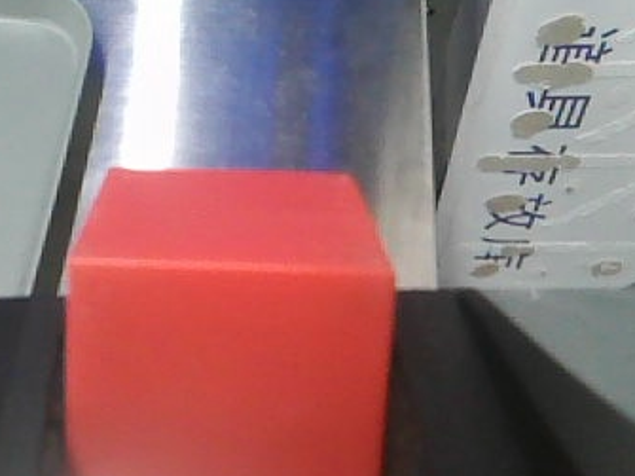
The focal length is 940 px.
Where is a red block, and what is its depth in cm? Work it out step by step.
Position in the image: (232, 310)
Endpoints: (66, 353), (386, 367)
Span in pixels = sqrt((386 - 66)**2 + (367 - 353)**2) = 320 px
Actual span ~ 3.5 cm
Distance from the camera = focal length * actual span / span in pixels = 940 * 3.5 / 320 = 10.3 cm
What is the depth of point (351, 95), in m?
0.38
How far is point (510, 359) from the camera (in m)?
0.10
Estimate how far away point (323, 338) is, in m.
0.10
